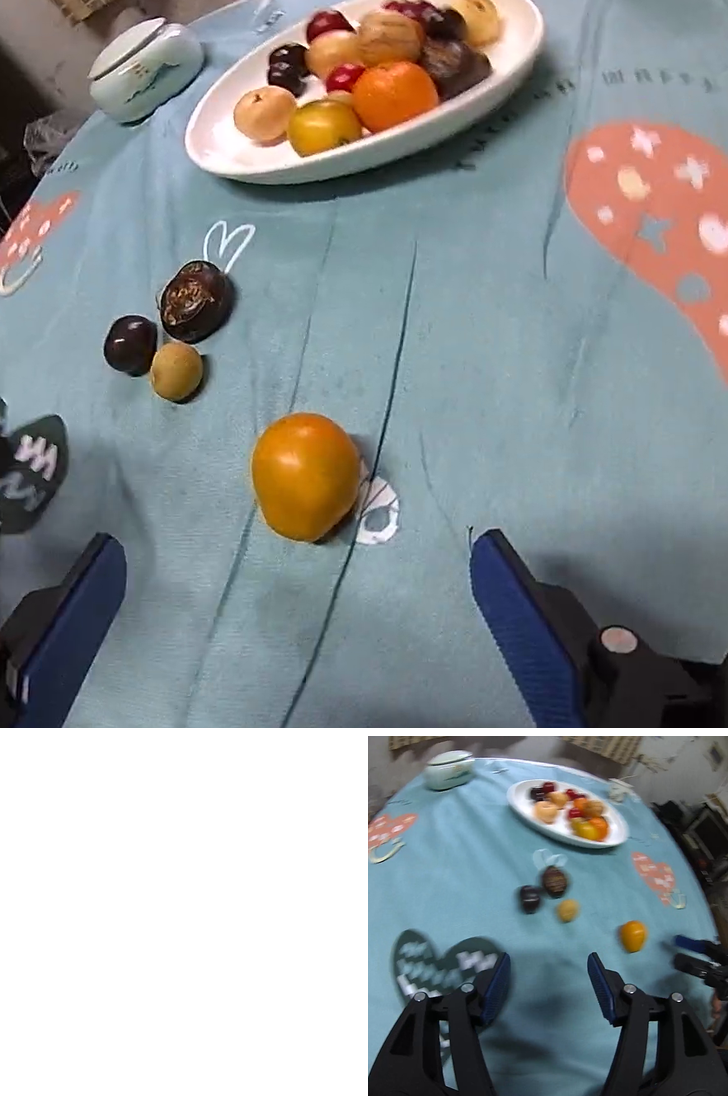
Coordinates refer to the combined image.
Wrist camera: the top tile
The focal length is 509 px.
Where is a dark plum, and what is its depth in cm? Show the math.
Pixel: (131, 345)
Opposite edges: (122, 371), (140, 315)
Apparent size = sqrt((140 - 122)^2 + (371 - 315)^2) = 59 px
Actual size ≈ 3.2 cm
Depth = focal length * actual size / apparent size = 509 * 3.2 / 59 = 27.6 cm
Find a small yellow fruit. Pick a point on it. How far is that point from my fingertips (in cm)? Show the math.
Where the fingertips would meet: pixel (303, 543), depth ≈ 12.9 cm
Small yellow fruit: pixel (175, 373), depth ≈ 23.2 cm
Forward = object depth - fingertip depth = 23.2 - 12.9 = 10.3 cm
Right of the fingertips ≈ -5.9 cm
Down from the fingertips ≈ -5.1 cm
Straight-line distance = sqrt(forward^2 + right^2 + down^2) = sqrt(10.3^2 + (-5.9)^2 + (-5.1)^2) = 12.9 cm
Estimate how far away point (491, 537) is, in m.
0.10
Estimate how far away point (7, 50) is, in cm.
116.1
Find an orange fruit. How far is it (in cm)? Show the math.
Pixel: (306, 477)
Opposite edges: (290, 539), (320, 414)
Apparent size = sqrt((320 - 290)^2 + (539 - 414)^2) = 129 px
Actual size ≈ 4.3 cm
Depth = focal length * actual size / apparent size = 509 * 4.3 / 129 = 17.0 cm
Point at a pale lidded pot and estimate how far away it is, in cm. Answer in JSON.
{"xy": [140, 71], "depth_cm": 42.7}
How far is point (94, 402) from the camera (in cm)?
27.8
